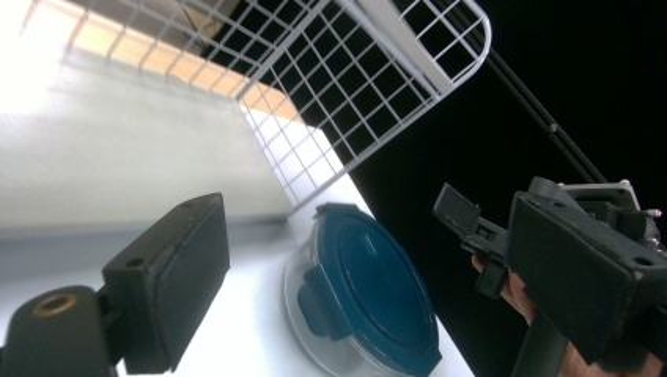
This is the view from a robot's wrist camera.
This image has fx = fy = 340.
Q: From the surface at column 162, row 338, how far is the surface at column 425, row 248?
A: 1149 mm.
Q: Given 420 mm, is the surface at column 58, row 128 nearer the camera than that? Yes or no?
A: Yes.
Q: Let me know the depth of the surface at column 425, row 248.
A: 1147 mm.
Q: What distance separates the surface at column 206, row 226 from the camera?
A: 83 mm.
